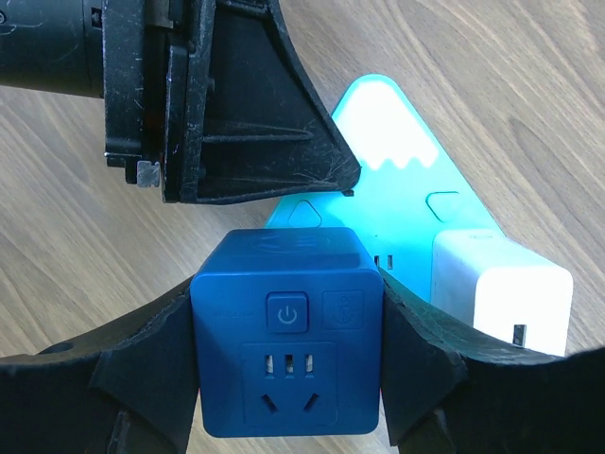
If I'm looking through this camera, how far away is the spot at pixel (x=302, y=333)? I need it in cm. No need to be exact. 11 centimeters
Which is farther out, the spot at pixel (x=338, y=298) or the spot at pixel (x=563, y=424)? the spot at pixel (x=338, y=298)
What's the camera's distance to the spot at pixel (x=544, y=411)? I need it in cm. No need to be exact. 5 centimeters
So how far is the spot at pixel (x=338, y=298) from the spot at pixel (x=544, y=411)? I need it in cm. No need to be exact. 7 centimeters
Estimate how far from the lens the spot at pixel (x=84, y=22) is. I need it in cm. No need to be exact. 10 centimeters
